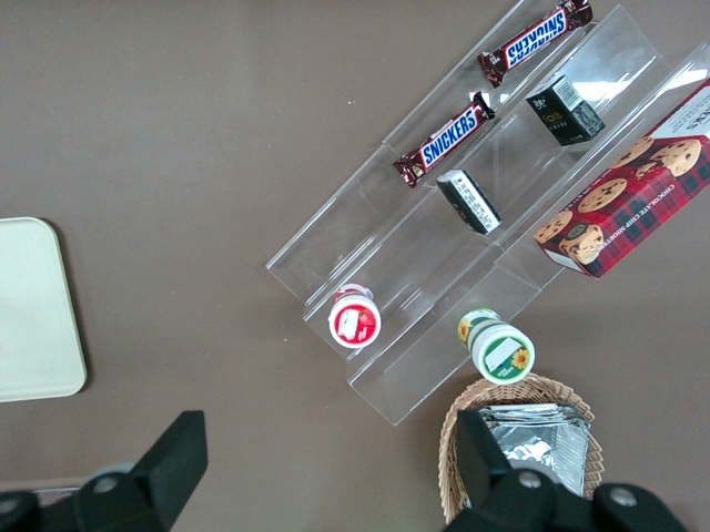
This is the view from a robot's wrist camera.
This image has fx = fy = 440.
<question>How far from the surface at (524, 177) is the surface at (586, 120)?</question>
<answer>15.0 cm.</answer>
<question>How far from the surface at (225, 166) is the surface at (273, 476)?</question>
<answer>45.0 cm.</answer>
<question>How far from the surface at (362, 449) is the surface at (199, 468)?</question>
<answer>55.7 cm.</answer>
<question>Find which of the surface at (199, 468) and the surface at (225, 166) lies farther from the camera.</question>
<answer>The surface at (225, 166).</answer>
<question>The surface at (524, 177) — depth?</question>
<answer>58.7 cm.</answer>
